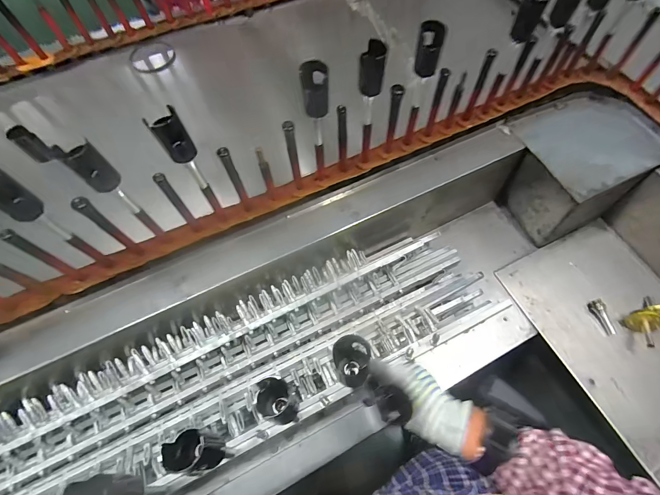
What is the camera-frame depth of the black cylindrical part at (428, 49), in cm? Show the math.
Edge pixels: (435, 20), (423, 78)
True size across the line of sight ≈ 9.8 cm
Size in the image = √((435 − 423)² + (78 − 20)²) = 59 px
Focal length ≈ 330 px
Depth = focal length × true size ÷ size in the image = 330 × 9.8 ÷ 59 = 54.8 cm
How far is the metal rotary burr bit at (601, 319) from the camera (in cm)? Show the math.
Edge pixels: (589, 301), (615, 334)
True size across the line of sight ≈ 9.9 cm
Size in the image = √((615 − 589)² + (334 − 301)²) = 42 px
Depth = focal length × true size ÷ size in the image = 330 × 9.9 ÷ 42 = 77.8 cm
